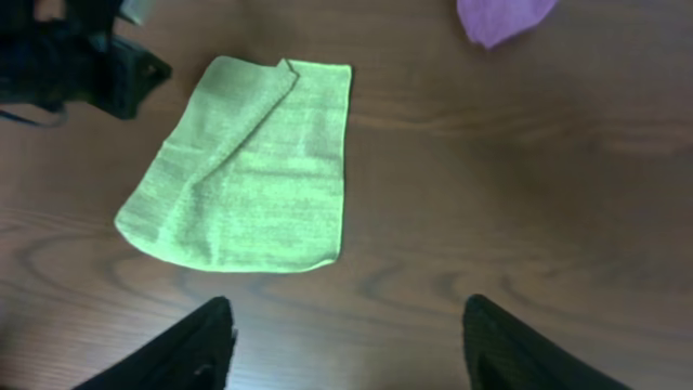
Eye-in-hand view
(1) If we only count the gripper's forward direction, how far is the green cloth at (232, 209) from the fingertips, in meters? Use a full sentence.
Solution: In the gripper's forward direction, the gap from the tips to the green cloth at (232, 209) measures 0.334 m.
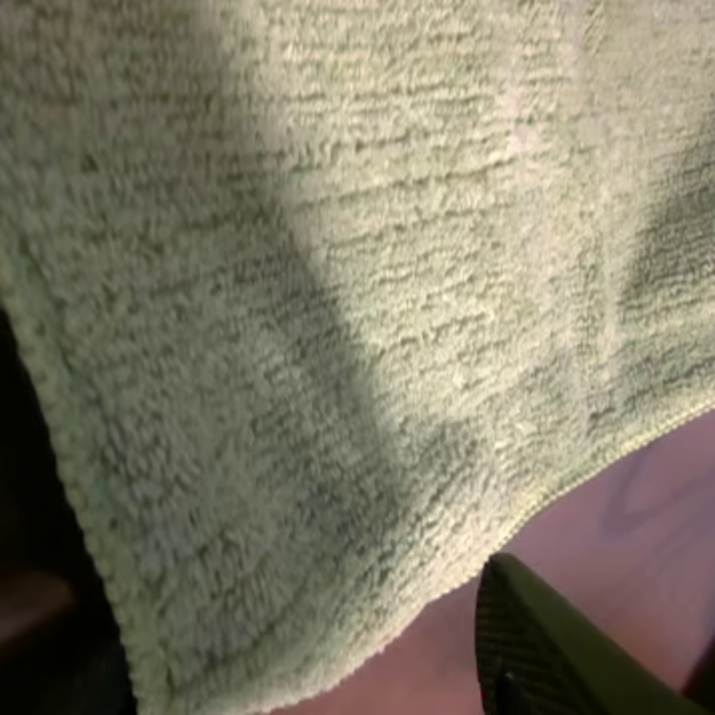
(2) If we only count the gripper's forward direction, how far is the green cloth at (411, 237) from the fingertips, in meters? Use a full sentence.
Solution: In the gripper's forward direction, the gap from the tips to the green cloth at (411, 237) measures 0.036 m.
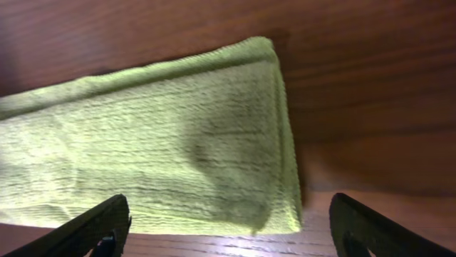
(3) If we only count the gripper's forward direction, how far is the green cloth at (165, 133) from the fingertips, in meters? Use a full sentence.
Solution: In the gripper's forward direction, the gap from the tips to the green cloth at (165, 133) measures 0.046 m.
